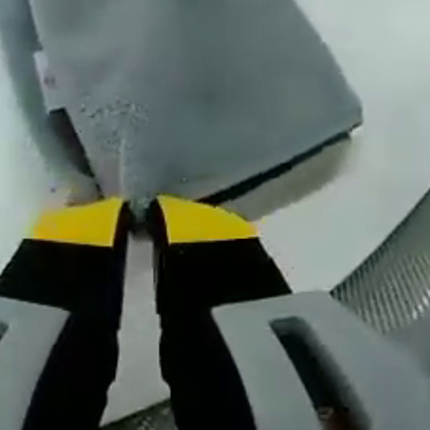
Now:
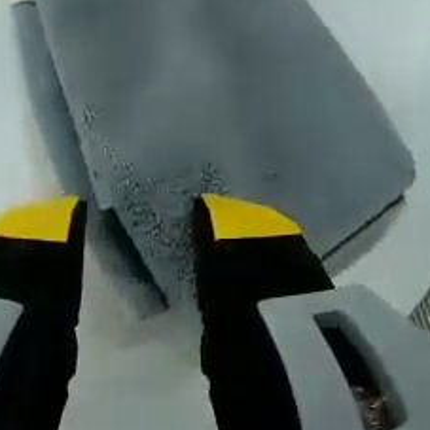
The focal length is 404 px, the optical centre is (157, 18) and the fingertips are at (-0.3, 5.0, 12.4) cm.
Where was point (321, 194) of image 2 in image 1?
[266, 129]
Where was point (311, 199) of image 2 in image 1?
[257, 133]
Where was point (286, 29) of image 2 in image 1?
out of view
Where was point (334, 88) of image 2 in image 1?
[286, 32]
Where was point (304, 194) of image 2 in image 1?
[250, 128]
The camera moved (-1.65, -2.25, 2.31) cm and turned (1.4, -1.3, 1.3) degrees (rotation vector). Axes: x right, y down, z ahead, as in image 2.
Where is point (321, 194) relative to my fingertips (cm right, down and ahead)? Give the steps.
In image 1: (266, 129)
Lens distortion: too large to triangulate
Depth by eye ≈ 15.6 cm
Right of the camera ≈ 7.3 cm
Down from the camera ≈ 7.8 cm
From the fingertips = (right, down, depth) - fingertips = (7.3, 7.8, 15.6) - (-0.3, 5.0, 12.4) = (7.6, 2.8, 3.2) cm
Between the fingers? no
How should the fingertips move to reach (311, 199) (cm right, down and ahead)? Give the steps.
In image 1: (257, 133)
Lens distortion: too large to triangulate
Depth by eye ≈ 15.3 cm
Right of the camera ≈ 6.7 cm
Down from the camera ≈ 7.9 cm
From the fingertips = (right, down, depth) - fingertips = (6.7, 7.9, 15.3) - (-0.3, 5.0, 12.4) = (7.0, 2.9, 2.9) cm
Between the fingers? no
